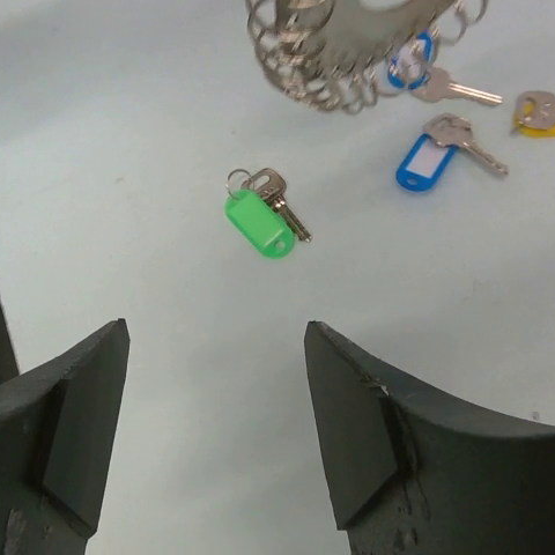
[request] If every pixel's x is replaced by the image width minus x, which side of the blue tag at (426,162) does the green tag at (264,228) land on, right or left?
A) right
B) left
[reply] A)
[request] If I draw an arrow from the gripper to the blue-tagged key at (405,63), does it point right or left?
A) right
B) left
[reply] A)
[request] In a 180-degree rotated copy of this photo, is the gripper to the left of the blue-tagged key at (405,63)?
A) no
B) yes
[reply] A)
[request] If the arm is centered on the blue tag at (426,162) and needs to be centered on the green tag at (264,228), does it move left or right in the camera view?
A) right
B) left
[reply] B)
